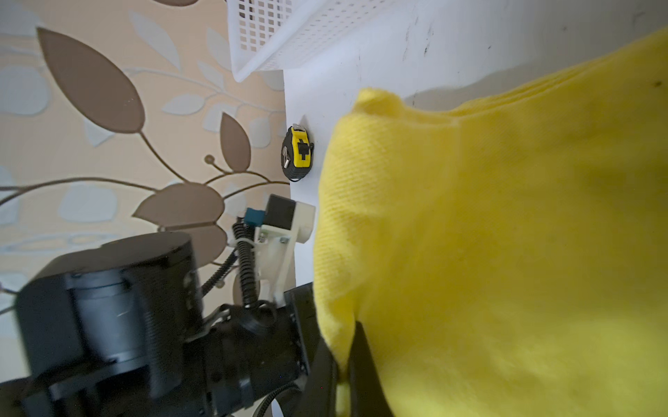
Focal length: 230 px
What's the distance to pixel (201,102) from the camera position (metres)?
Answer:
0.443
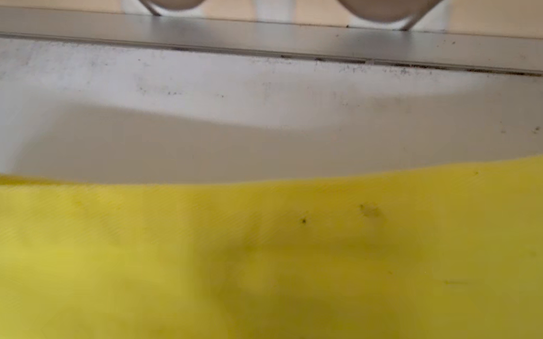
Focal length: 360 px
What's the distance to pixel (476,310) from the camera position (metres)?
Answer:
0.123
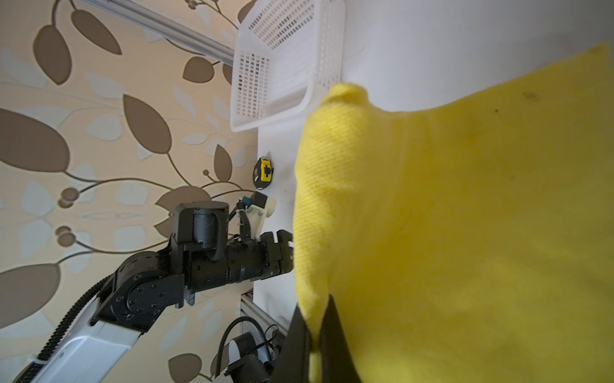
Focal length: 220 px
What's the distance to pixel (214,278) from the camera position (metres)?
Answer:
0.311
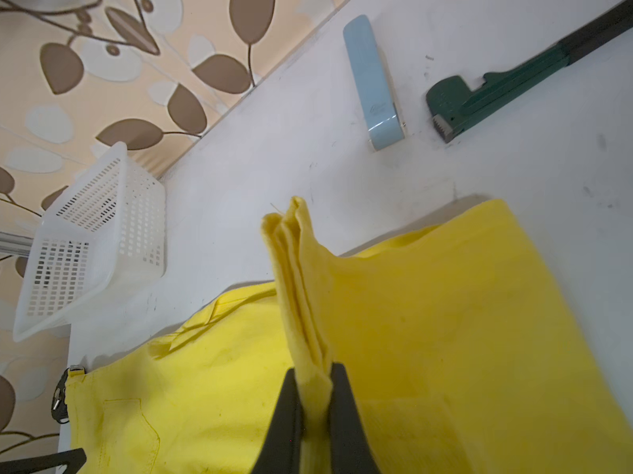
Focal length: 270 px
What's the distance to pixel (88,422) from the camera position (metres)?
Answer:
0.483
